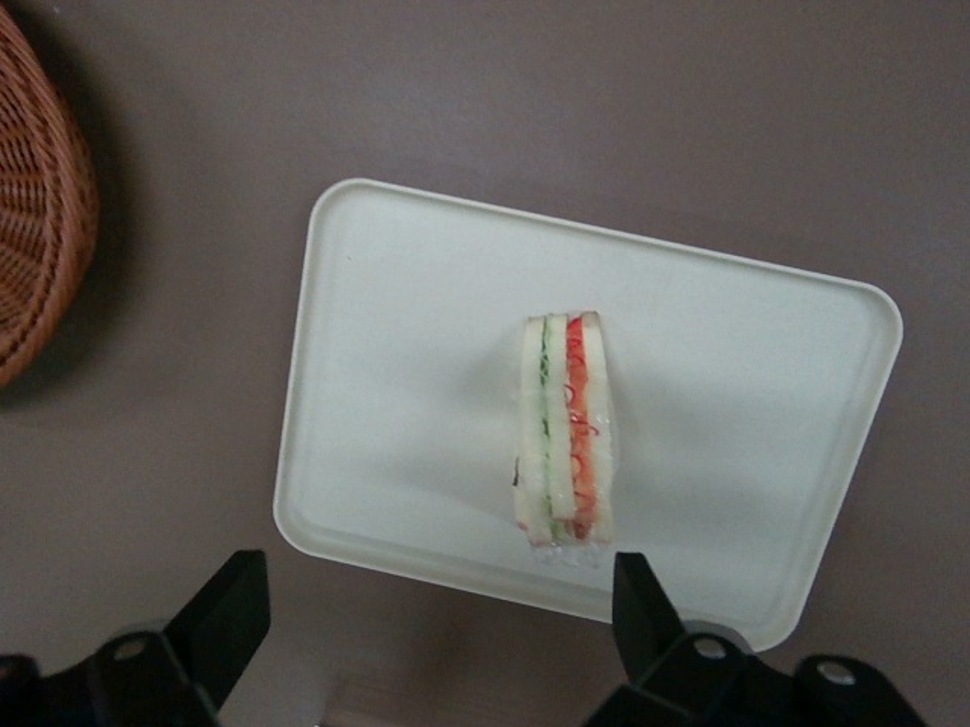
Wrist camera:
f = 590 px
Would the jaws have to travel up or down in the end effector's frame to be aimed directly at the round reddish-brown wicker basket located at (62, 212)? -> Up.
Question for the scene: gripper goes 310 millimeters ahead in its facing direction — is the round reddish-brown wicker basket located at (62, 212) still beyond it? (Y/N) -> N.
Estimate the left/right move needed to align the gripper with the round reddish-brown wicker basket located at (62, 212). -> Left 9.1 inches.
